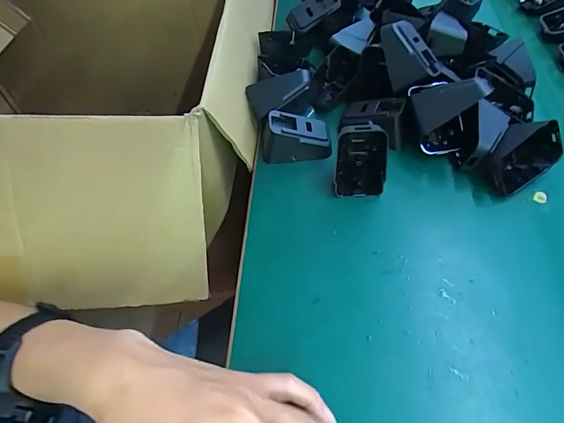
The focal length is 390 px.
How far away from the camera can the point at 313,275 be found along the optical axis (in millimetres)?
321

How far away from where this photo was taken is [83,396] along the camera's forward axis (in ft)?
0.793

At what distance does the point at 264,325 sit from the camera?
30.4 centimetres

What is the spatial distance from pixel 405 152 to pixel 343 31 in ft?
0.516

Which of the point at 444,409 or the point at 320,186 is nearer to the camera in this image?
the point at 444,409

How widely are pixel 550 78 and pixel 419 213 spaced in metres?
0.270

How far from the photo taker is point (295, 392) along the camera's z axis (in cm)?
25.5

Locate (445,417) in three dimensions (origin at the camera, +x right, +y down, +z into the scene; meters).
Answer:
(0.106, 0.132, 0.263)

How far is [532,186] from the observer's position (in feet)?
1.132

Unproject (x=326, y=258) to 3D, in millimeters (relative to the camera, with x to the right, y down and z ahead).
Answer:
(37, 38, 327)

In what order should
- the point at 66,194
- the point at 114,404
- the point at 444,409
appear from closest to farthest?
the point at 114,404 < the point at 444,409 < the point at 66,194

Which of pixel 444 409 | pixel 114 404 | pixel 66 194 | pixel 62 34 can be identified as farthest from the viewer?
pixel 62 34

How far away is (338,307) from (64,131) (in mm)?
260

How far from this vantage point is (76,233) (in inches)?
14.12

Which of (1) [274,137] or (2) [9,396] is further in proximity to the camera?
(1) [274,137]

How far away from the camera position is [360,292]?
308 millimetres

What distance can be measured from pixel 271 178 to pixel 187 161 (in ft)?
0.285

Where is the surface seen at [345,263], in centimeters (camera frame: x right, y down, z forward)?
(5.2, 4.1, 32.2)

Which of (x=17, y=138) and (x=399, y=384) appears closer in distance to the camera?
(x=399, y=384)

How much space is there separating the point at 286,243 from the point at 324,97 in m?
0.174

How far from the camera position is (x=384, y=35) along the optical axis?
0.359 m

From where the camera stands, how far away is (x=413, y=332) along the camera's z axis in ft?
0.948

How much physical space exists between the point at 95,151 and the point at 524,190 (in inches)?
14.60
